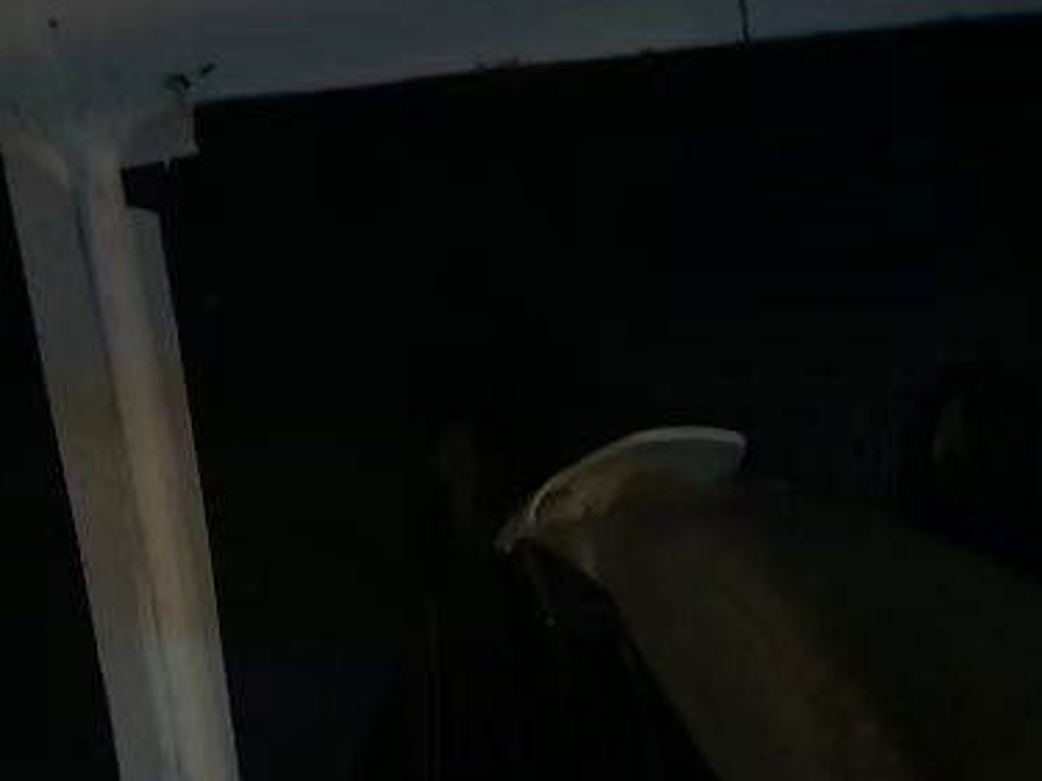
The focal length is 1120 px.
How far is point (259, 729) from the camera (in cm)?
58.1
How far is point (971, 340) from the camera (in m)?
0.599
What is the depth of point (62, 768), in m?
0.575
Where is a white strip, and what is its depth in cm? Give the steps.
Position in the image: (90, 254)
Edges: (93, 624), (216, 601)
Size in the image = sqrt((216 - 93)^2 + (624 - 601)^2) = 125 px
Real size ≈ 6.4 cm
Depth = focal length * real size / size in the image = 1120 * 6.4 / 125 = 57.3 cm
